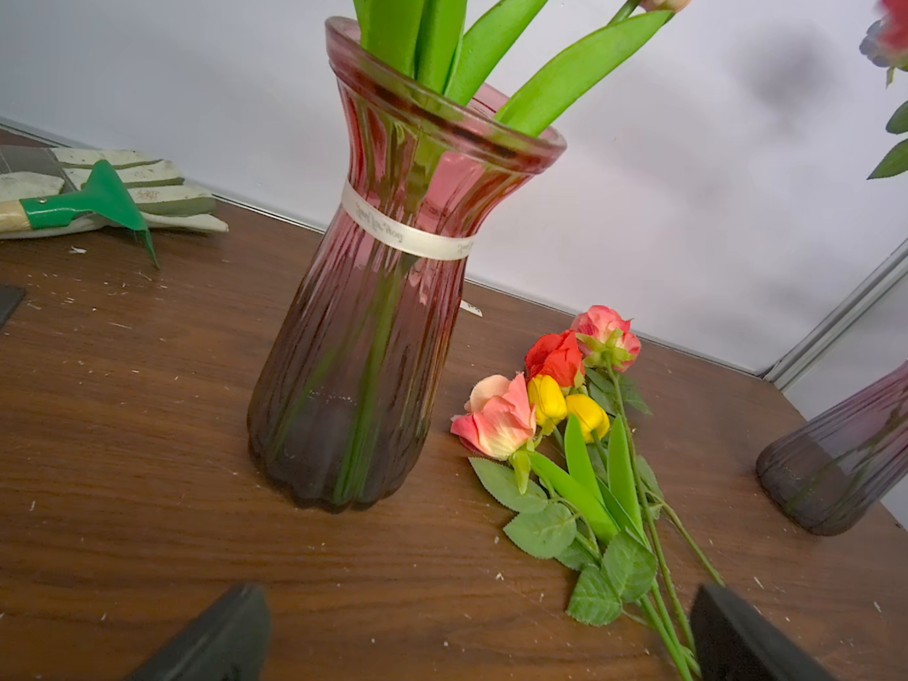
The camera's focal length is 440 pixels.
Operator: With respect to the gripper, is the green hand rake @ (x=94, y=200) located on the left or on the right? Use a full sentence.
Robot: To bring the tool in line with the green hand rake @ (x=94, y=200), nudge it left.
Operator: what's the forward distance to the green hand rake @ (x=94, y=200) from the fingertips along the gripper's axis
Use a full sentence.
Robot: The along-axis distance from the fingertips to the green hand rake @ (x=94, y=200) works out to 25.0 cm.
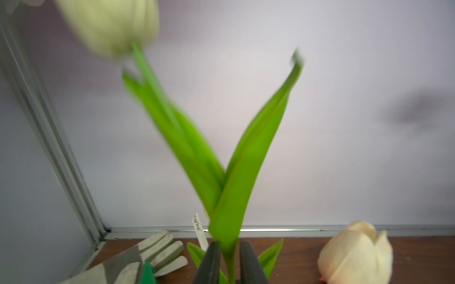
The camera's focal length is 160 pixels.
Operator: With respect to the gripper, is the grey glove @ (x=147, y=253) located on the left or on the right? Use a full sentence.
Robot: To bring the tool in line with the grey glove @ (x=147, y=253), nudge it left.
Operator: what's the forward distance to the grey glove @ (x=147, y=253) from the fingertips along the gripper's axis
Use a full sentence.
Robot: The along-axis distance from the fingertips to the grey glove @ (x=147, y=253) works out to 19.1 cm.
